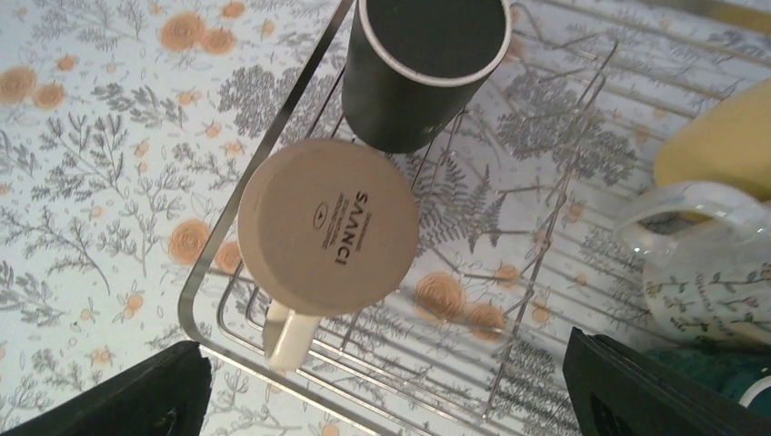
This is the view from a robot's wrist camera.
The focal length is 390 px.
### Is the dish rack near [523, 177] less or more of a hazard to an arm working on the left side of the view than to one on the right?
less

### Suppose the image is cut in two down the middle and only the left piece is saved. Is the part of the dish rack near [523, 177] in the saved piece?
no

